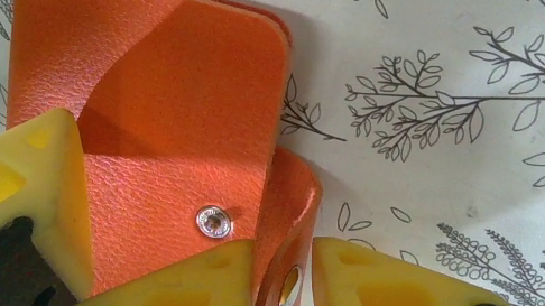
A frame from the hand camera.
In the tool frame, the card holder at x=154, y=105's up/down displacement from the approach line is 2.4 centimetres up.
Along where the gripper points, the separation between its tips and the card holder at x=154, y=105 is 2.6 centimetres.
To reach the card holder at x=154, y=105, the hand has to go left.
